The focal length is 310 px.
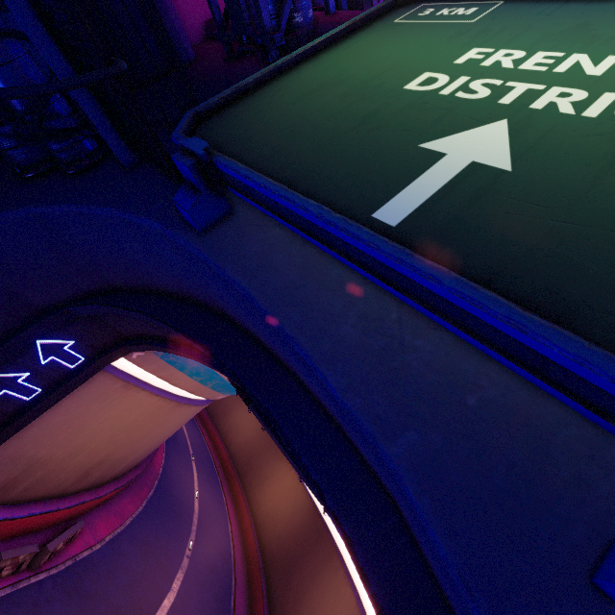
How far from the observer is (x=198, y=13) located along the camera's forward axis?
11.5 meters

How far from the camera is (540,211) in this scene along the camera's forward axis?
219 centimetres

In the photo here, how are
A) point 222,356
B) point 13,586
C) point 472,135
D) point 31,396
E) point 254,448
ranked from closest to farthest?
point 472,135 → point 222,356 → point 31,396 → point 13,586 → point 254,448

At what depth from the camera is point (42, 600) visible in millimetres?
11906

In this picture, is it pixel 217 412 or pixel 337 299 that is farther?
pixel 217 412

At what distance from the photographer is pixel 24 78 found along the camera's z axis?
203 inches

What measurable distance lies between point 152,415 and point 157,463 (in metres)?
15.6

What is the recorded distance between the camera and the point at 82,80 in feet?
10.6

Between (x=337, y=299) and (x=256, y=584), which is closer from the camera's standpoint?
(x=337, y=299)

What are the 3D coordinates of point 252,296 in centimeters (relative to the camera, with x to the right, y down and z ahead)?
(-58, -12, 325)

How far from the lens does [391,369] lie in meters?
2.45

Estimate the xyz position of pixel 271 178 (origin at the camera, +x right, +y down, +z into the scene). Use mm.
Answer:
(-384, -1377, 3275)

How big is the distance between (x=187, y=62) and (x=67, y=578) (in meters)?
20.8

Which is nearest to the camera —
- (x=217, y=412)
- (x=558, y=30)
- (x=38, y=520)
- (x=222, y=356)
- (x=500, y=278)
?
(x=500, y=278)

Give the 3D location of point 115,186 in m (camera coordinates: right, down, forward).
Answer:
(-3.48, -2.19, 5.58)

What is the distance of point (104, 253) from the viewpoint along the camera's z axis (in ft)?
21.8

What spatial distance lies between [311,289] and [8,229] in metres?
7.17

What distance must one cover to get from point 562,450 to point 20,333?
421 inches

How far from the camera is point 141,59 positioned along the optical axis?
353 inches

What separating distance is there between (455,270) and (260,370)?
14.0 feet

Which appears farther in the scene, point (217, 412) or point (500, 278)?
point (217, 412)

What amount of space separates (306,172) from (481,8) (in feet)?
14.9

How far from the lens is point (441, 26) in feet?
15.5
